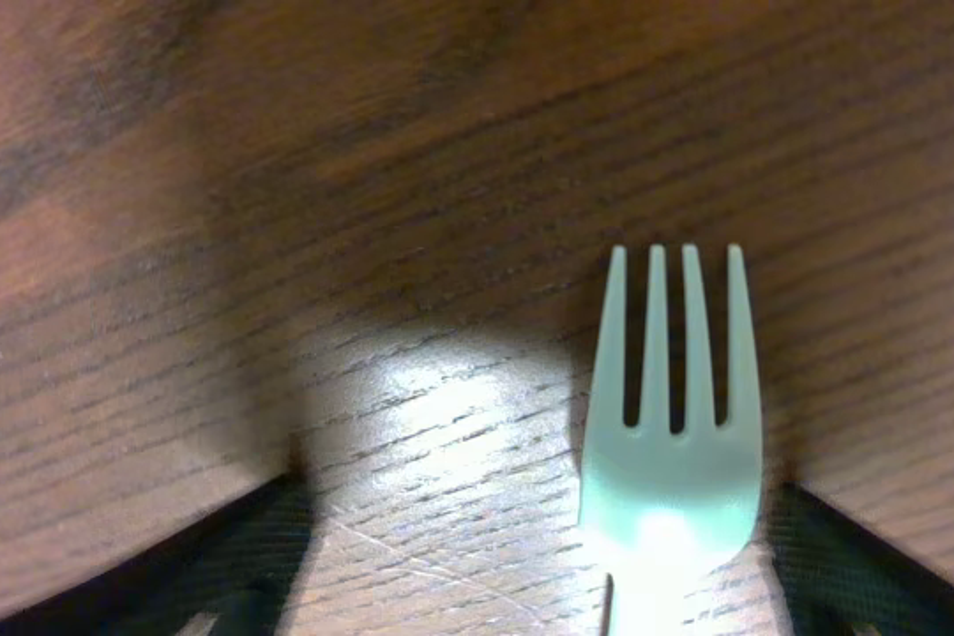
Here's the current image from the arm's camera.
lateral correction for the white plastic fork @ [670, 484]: right
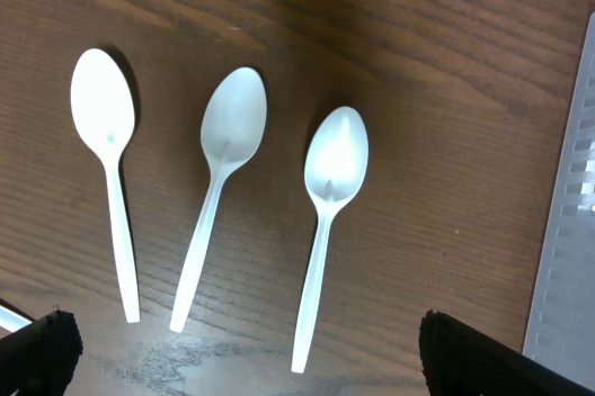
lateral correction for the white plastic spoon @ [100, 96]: left
